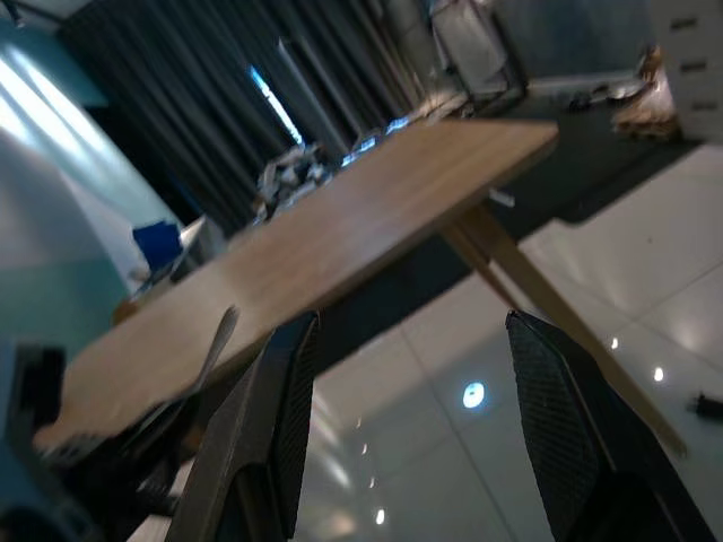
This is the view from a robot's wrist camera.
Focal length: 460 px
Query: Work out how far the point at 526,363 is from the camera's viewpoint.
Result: 95 millimeters
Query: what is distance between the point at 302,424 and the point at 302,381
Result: 8 millimeters
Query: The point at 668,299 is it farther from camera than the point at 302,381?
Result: yes
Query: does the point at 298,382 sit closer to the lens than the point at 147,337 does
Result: yes
